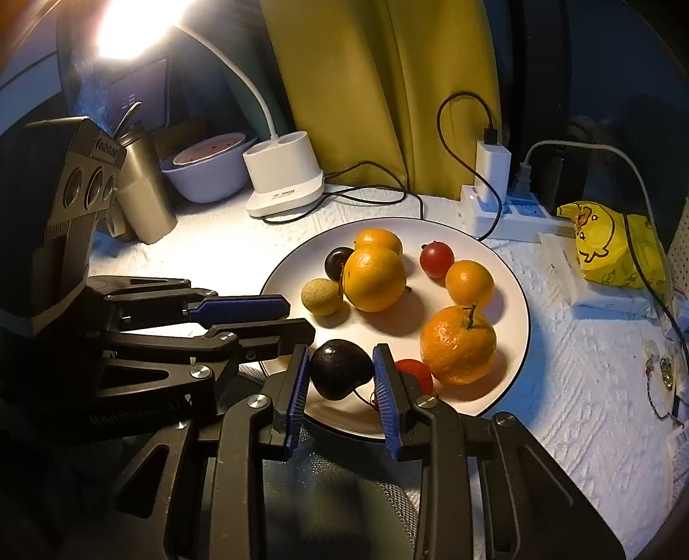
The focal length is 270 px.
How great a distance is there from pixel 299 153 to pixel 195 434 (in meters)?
0.318

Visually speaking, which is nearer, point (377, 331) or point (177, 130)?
point (377, 331)

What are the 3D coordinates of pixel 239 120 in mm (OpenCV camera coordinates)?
(-178, -279, 374)

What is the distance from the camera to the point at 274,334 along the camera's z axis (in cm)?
12.2

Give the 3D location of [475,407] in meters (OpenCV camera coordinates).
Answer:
(0.064, 0.061, 0.106)

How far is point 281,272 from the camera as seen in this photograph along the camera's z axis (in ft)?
0.635

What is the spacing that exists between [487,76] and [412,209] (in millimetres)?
175

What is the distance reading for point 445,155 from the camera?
0.854ft

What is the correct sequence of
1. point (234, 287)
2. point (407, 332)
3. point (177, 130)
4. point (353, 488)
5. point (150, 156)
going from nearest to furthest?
point (353, 488)
point (407, 332)
point (234, 287)
point (150, 156)
point (177, 130)

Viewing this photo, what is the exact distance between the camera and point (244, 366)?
0.167m

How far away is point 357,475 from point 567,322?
0.608 ft

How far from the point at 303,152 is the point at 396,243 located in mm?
194

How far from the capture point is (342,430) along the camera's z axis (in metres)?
0.106

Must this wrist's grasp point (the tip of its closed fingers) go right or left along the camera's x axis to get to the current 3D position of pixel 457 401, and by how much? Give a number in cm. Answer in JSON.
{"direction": "right", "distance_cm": 5.9}

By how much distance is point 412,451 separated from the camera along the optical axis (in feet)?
0.212

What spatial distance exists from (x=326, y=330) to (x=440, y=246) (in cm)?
10.2

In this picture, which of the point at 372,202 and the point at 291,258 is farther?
the point at 372,202

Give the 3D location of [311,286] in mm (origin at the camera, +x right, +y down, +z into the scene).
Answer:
(-20, 3, 177)

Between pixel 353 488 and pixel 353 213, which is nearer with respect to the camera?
pixel 353 488

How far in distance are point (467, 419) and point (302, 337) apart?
0.288 feet

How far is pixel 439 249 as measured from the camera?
7.30 inches

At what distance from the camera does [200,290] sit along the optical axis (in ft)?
0.450

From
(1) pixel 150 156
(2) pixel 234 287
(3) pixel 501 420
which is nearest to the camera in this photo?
(3) pixel 501 420

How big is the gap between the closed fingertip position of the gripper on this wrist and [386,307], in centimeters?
5.1

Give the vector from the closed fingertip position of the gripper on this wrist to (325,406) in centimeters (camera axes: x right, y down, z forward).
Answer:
(-1.0, 3.0, 0.1)

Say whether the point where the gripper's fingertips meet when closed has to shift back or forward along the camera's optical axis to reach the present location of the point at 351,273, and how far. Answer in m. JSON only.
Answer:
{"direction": "forward", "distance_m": 0.036}

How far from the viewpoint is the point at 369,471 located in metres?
0.111
